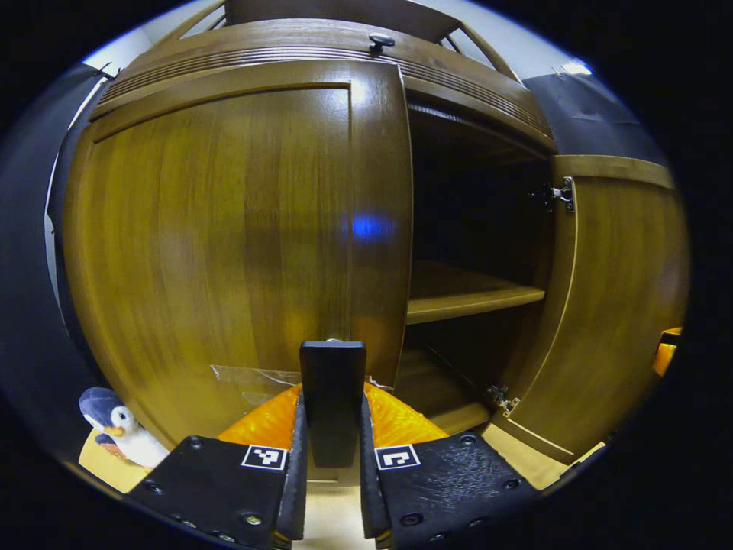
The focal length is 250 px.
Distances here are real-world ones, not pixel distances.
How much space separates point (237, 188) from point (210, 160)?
0.094ft

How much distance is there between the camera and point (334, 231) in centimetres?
13.4

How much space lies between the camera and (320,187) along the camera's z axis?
12.6cm

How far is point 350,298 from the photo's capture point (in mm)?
143

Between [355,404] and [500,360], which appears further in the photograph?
[500,360]

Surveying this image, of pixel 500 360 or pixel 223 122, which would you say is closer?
pixel 223 122

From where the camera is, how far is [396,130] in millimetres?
123

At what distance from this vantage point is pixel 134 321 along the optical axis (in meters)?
0.111

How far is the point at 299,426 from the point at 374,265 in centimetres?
10.9

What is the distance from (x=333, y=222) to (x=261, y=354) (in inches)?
4.15

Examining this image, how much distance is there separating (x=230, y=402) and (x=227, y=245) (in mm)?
137

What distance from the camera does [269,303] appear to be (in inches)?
5.34

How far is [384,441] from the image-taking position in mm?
84

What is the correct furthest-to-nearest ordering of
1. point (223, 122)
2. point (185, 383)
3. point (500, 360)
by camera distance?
point (500, 360) → point (185, 383) → point (223, 122)

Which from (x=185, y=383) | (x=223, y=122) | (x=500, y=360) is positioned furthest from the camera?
(x=500, y=360)

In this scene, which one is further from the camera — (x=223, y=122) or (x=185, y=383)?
(x=185, y=383)

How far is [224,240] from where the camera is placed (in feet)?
0.393

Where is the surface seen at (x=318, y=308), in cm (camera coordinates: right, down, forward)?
(-2.9, 2.3, 14.2)

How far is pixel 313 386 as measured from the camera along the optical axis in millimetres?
122

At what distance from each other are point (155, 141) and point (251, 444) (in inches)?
7.80

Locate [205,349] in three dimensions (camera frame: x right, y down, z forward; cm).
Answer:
(-10.8, 5.8, 13.2)

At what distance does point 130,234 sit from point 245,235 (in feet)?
0.272

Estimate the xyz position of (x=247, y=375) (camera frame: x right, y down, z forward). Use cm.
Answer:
(-8.2, 8.1, 14.3)
